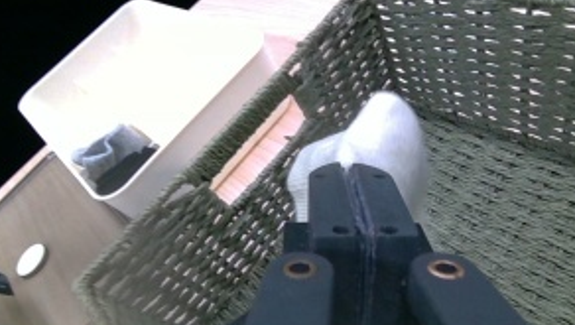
Which is at less depth: the organizer at <146, 56> or the surface at <213, 117>? Tell me briefly.
The surface at <213, 117> is closer.
Which is at less depth: the surface at <388, 85> or the surface at <410, 30>? Tell me briefly.
The surface at <410, 30> is closer.
Which is at less depth: the surface at <499, 150> or the surface at <0, 32>? Tell me briefly.
The surface at <499, 150> is closer.
Depth to the surface at <329, 115>, please. I need it in cm. Tell me briefly.
30.7 centimetres, roughly.
Can you tell if the surface at <306, 50> is more than 50 centimetres away from the camera? Write 1 for yes and 0 for no.
0
